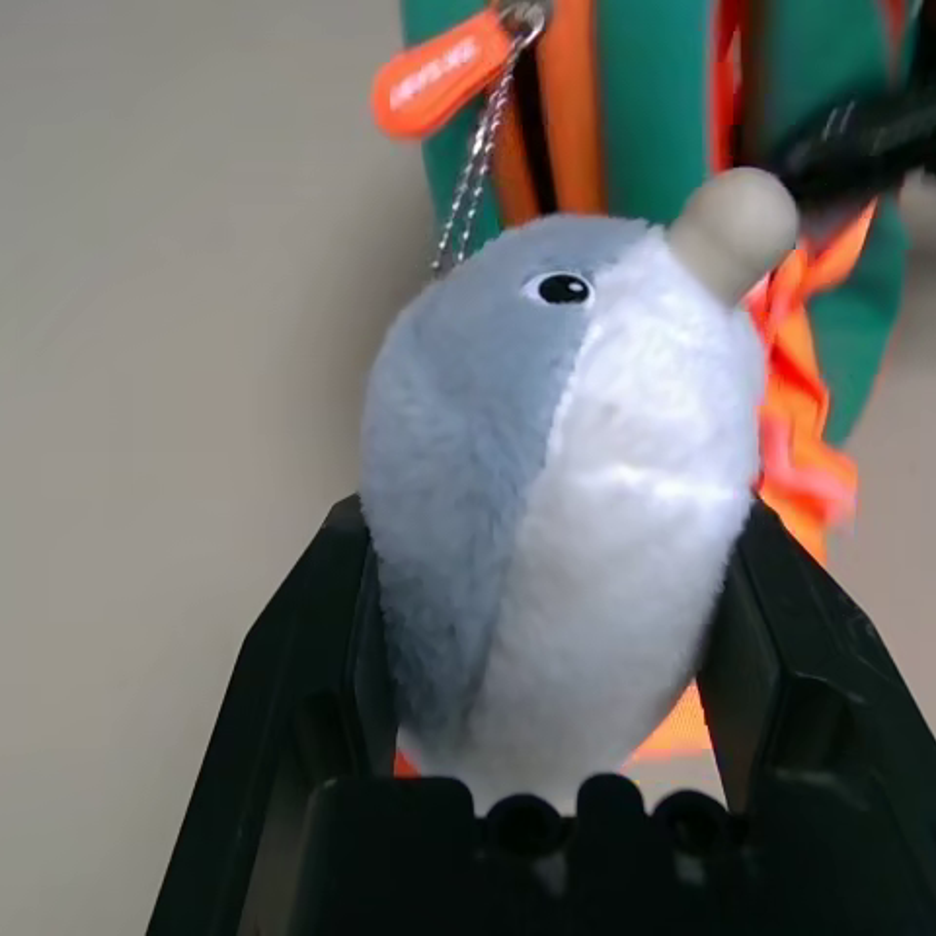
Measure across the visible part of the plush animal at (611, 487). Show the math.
True size: about 4.9 cm
Edge pixels: (364, 447), (747, 510)
Size in pixels = sqrt((747 - 364)^2 + (510 - 447)^2) = 388 px
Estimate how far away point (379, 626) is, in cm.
9.9
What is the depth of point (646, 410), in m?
0.087
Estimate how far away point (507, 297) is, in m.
0.094
